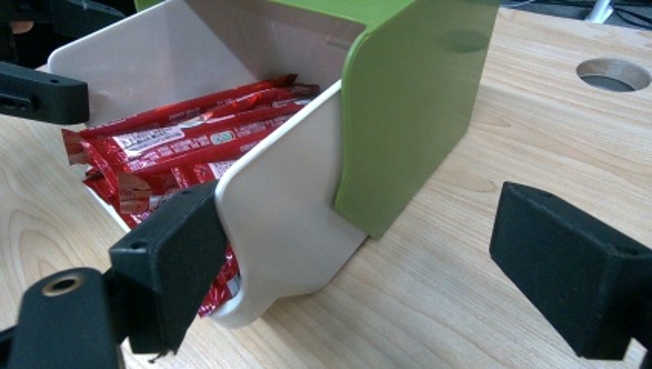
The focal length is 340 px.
**Question:** What's the distance from my viewpoint to the spot at (312, 286) (centimetres)?
**Answer:** The estimated depth of the spot at (312, 286) from the camera is 17.4 cm.

**Question:** For the log: distance between the spot at (531, 113) and the spot at (443, 289) (centimetres)?
**Answer:** The spot at (443, 289) lies at a distance from the spot at (531, 113) of about 16.7 cm.

**Question:** What is the distance between the camera and the spot at (578, 77) (centimetres)?
**Answer:** The z-distance from the camera to the spot at (578, 77) is 27.7 cm.

**Question:** does the spot at (531, 113) sit further than 10 cm away from the lens
(yes/no)
**Answer:** yes

